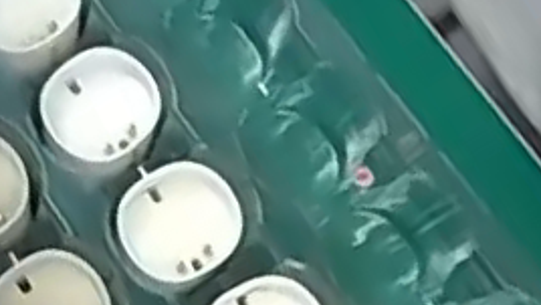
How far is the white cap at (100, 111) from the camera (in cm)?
30.0
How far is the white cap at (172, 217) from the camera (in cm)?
29.4
